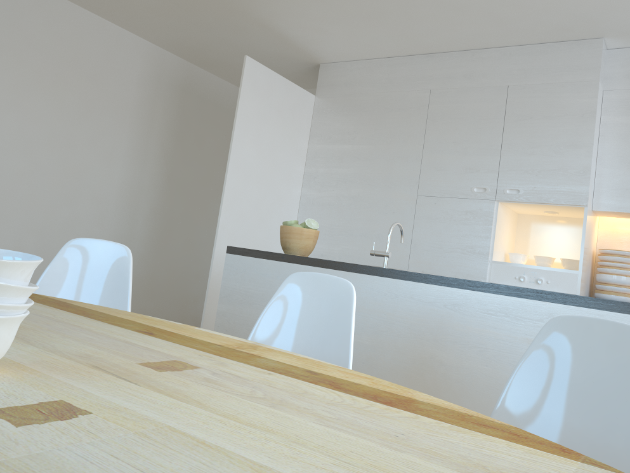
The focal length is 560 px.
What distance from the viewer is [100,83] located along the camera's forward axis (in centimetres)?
470

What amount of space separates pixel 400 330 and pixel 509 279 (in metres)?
1.85

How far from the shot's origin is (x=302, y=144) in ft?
16.1

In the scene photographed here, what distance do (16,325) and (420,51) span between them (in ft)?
13.6

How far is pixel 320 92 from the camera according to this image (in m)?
4.96

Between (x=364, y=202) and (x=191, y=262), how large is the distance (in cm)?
214

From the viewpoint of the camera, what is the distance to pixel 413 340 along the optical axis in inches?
91.6

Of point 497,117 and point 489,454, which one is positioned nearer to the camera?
point 489,454

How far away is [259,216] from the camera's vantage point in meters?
4.50

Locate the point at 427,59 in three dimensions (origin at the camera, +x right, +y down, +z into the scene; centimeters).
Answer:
(90, -141, 442)

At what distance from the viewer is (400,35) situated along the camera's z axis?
4.15 m

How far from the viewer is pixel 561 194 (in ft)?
12.4

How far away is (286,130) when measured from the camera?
4683 mm

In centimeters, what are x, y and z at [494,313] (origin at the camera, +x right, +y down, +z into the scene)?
(68, 29, 216)

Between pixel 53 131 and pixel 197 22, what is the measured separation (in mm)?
1436

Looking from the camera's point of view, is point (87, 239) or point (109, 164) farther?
point (109, 164)

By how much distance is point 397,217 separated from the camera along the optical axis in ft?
14.5

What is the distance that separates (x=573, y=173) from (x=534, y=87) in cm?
69

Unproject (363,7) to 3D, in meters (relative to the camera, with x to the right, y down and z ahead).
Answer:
(0.34, -1.57, 3.78)

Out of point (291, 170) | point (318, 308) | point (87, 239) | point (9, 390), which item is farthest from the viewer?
point (291, 170)

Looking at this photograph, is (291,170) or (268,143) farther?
(291,170)

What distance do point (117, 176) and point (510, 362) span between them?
389 centimetres

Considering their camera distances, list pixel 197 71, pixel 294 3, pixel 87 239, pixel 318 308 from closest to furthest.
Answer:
pixel 318 308 < pixel 87 239 < pixel 294 3 < pixel 197 71
